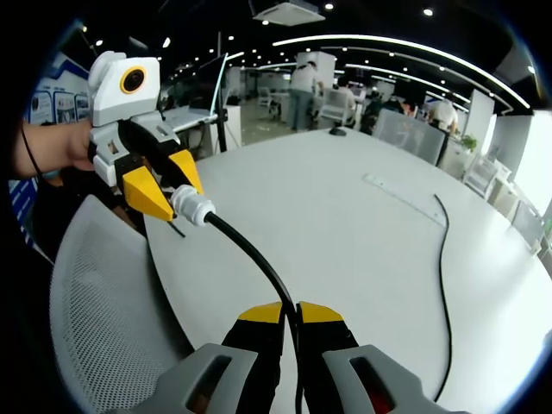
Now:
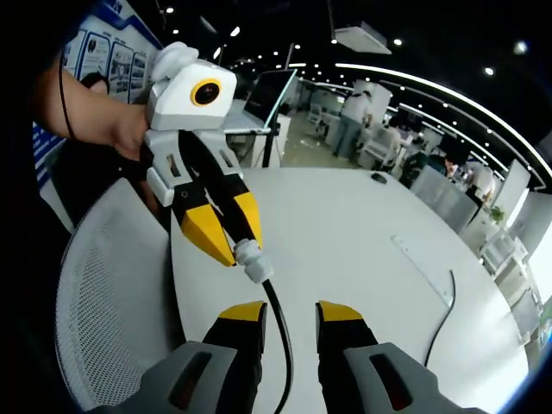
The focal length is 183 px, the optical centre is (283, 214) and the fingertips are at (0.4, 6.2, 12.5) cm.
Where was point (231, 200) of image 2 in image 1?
[167, 160]
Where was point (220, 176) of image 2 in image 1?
[156, 145]
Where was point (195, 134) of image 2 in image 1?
[132, 120]
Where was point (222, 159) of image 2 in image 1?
[157, 132]
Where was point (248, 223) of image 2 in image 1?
[184, 174]
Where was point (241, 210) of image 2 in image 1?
[176, 165]
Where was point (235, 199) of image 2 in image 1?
[170, 158]
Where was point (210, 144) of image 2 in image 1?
[146, 124]
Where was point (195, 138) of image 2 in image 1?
[132, 123]
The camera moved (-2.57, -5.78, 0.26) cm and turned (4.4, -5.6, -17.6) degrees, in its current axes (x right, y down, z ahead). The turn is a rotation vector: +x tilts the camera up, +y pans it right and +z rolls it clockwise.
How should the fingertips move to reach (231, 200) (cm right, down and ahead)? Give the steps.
Match in image 1: (167, 160)
Lens distortion: too large to triangulate
Estimated depth ≈ 14.0 cm
Right of the camera = (x − centre x) × depth ÷ focal length = (231 − 283) × 14.0 ÷ 183 = -4.0 cm
Down from the camera = (y − centre y) × depth ÷ focal length = (200 − 214) × 14.0 ÷ 183 = -1.1 cm
From the fingertips = (right, down, depth) − fingertips = (-4.0, -1.1, 14.0) − (0.4, 6.2, 12.5) = (-4.4, -7.3, 1.5) cm
If I closed now, would that point be between the fingertips? no
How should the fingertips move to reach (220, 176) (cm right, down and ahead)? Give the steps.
Match in image 1: (156, 145)
Lens distortion: too large to triangulate
Estimated depth ≈ 14.4 cm
Right of the camera ≈ -5.3 cm
Down from the camera ≈ -3.2 cm
From the fingertips = (right, down, depth) − fingertips = (-5.3, -3.2, 14.4) − (0.4, 6.2, 12.5) = (-5.7, -9.4, 1.9) cm
If I closed now, would that point be between the fingertips? no
